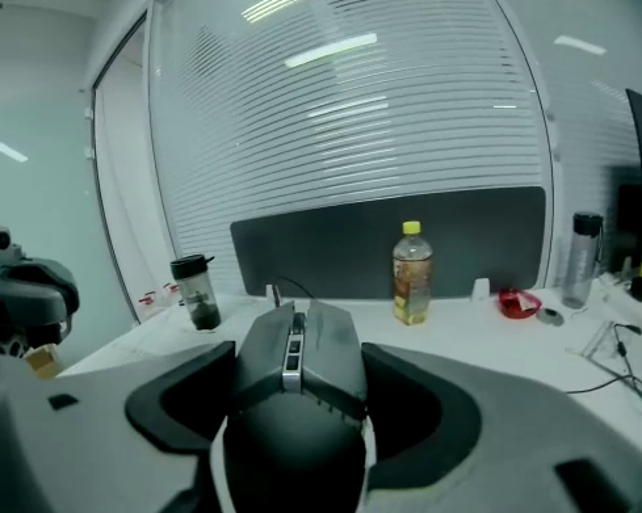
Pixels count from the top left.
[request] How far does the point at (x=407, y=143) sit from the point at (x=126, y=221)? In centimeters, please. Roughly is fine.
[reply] 209 centimeters
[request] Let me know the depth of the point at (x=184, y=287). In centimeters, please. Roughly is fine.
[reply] 42 centimeters
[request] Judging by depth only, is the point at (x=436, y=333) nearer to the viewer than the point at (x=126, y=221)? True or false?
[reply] True
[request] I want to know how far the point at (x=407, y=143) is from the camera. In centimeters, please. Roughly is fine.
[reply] 39 centimeters
